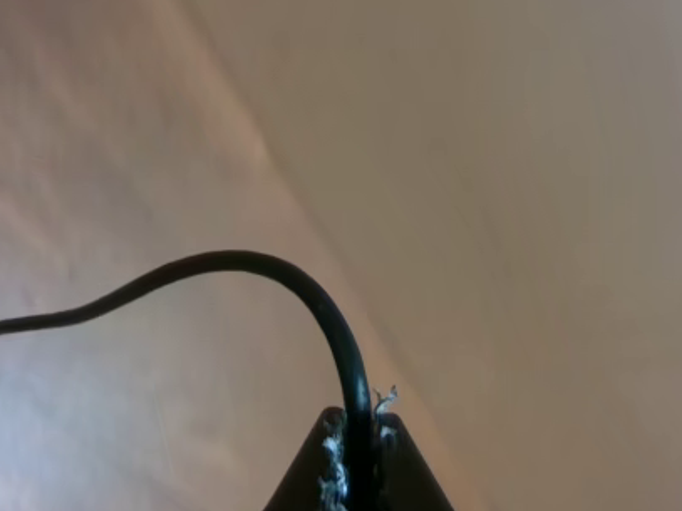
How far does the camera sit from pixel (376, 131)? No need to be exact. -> ~0.54 m
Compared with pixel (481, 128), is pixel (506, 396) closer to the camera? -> no
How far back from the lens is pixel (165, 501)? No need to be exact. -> ~0.44 m
